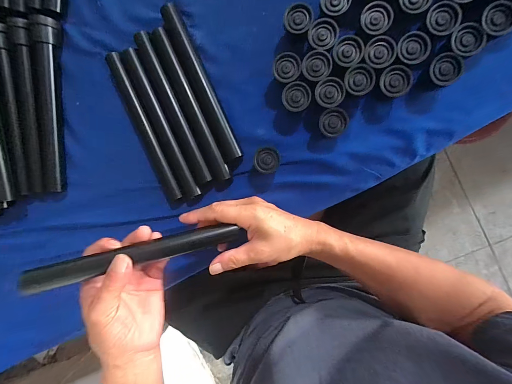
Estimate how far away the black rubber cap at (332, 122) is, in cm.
31.6
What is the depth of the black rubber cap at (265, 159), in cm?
33.3
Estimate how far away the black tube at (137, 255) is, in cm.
29.1
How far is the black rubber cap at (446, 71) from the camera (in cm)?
28.7
